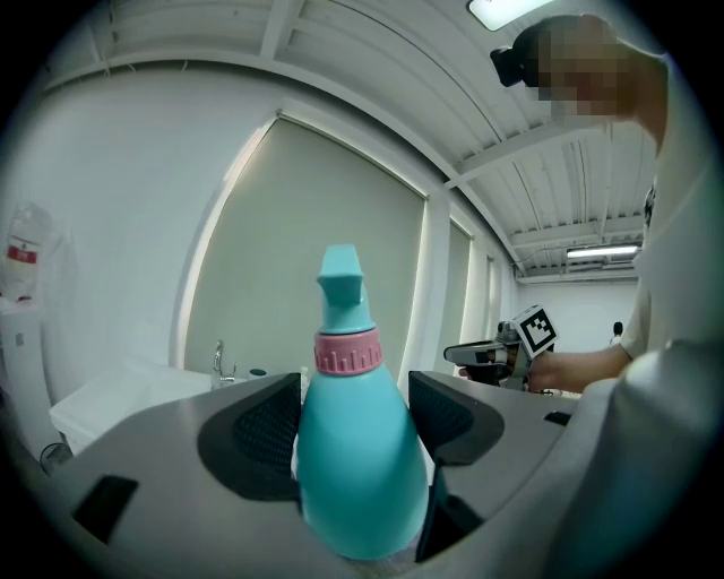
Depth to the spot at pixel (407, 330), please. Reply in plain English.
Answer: I'd estimate 1.39 meters.
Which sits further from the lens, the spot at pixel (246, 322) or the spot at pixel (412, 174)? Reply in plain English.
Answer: Farther: the spot at pixel (412, 174)
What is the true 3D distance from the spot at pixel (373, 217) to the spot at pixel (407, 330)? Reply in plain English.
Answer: Roughly 0.95 meters in a straight line.
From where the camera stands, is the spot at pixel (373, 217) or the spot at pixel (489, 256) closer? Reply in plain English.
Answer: It's the spot at pixel (373, 217).
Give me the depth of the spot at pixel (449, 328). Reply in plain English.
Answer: Estimated at 1.68 meters.
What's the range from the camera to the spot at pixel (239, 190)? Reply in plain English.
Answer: Maybe 0.77 meters.
